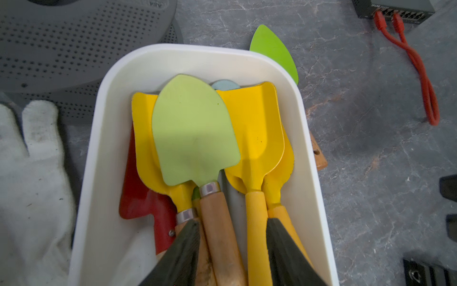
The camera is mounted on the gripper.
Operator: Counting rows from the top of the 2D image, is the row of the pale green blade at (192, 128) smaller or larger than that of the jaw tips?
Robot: smaller
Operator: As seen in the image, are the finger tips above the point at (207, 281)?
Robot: yep
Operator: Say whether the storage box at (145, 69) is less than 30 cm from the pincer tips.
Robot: yep
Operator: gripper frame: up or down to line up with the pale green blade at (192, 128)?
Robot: up
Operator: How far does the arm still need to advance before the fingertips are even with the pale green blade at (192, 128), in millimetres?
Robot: ~72 mm
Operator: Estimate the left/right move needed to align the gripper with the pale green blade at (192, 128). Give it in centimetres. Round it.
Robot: left by 3 cm
